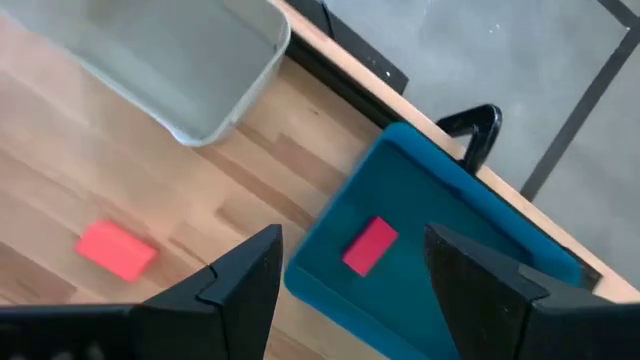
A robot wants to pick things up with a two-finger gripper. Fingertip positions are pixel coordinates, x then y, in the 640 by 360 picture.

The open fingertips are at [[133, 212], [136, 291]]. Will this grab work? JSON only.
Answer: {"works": true}

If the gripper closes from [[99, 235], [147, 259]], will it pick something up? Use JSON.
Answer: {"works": false, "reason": "too_narrow"}

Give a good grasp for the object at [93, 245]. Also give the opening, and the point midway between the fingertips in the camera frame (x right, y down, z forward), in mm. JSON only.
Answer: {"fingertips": [[99, 277], [146, 217]], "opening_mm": 74, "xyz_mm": [-204, 67, 322]}

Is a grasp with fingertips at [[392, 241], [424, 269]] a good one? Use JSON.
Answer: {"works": false, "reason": "misses"}

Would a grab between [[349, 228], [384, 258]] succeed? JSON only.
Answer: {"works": true}

